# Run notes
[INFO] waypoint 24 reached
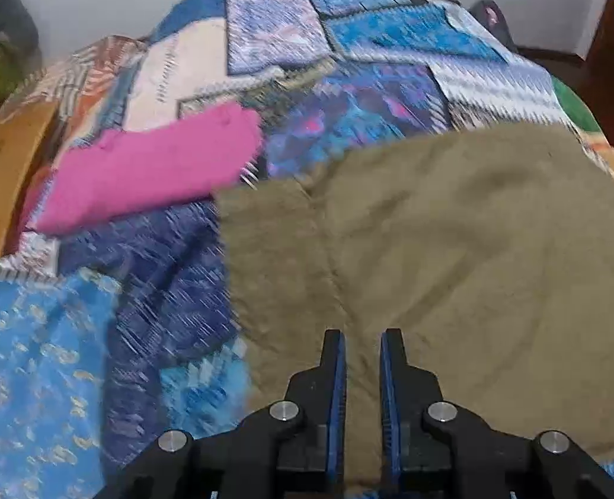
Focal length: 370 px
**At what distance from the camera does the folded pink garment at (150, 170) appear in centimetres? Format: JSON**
{"result_cm": 34.7}

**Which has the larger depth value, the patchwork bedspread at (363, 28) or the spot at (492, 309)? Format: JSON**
{"result": "patchwork bedspread at (363, 28)"}

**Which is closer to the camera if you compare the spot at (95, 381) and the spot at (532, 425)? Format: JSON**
{"result": "spot at (532, 425)"}

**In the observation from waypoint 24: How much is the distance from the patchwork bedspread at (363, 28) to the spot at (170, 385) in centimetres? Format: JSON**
{"result_cm": 60.0}

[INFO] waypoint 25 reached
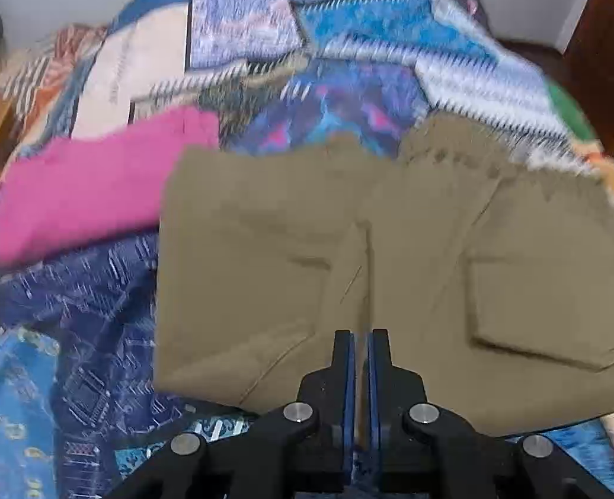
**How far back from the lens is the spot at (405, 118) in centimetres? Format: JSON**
{"result_cm": 30.7}

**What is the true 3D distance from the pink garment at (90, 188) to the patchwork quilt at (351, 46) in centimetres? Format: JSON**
{"result_cm": 29.6}

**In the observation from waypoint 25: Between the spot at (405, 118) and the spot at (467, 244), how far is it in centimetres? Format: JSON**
{"result_cm": 19.2}

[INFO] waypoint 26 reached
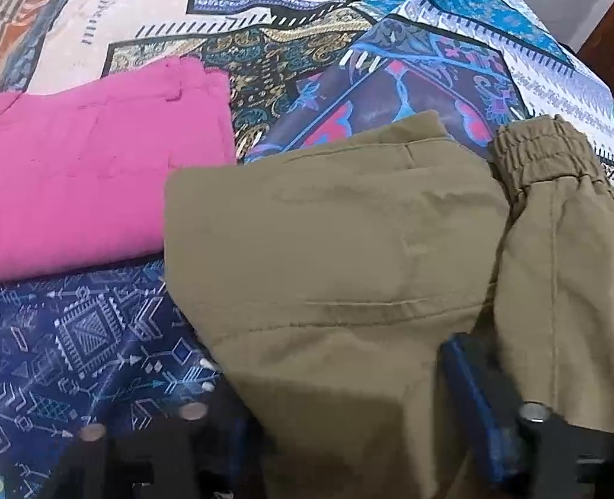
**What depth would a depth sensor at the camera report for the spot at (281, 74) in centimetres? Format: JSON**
{"result_cm": 24.1}

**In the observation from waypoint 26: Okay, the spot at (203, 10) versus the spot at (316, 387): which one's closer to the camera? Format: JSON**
{"result": "spot at (316, 387)"}

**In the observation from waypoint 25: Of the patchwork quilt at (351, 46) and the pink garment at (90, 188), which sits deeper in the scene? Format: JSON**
{"result": "patchwork quilt"}

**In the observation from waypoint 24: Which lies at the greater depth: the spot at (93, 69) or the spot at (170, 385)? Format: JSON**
{"result": "spot at (93, 69)"}

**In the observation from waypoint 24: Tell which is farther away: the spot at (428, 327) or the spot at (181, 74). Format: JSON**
{"result": "spot at (181, 74)"}

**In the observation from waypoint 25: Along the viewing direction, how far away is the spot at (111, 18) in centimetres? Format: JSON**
{"result_cm": 111.4}

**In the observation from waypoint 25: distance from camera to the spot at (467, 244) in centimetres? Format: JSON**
{"result_cm": 15.6}

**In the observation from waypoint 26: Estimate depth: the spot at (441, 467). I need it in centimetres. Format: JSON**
{"result_cm": 8.7}

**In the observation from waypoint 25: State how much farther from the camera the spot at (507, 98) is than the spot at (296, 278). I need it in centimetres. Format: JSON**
{"result_cm": 20.5}

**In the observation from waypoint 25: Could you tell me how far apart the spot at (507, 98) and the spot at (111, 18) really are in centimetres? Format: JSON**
{"result_cm": 150.8}

